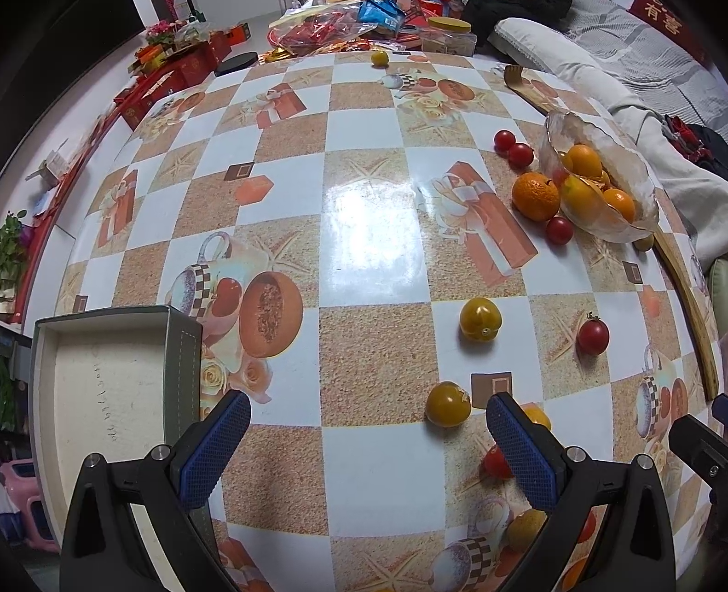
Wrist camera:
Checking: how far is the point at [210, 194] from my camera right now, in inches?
About 8.0 inches
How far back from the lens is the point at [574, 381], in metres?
About 0.136 metres
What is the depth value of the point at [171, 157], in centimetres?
About 23.2 centimetres
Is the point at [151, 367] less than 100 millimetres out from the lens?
No
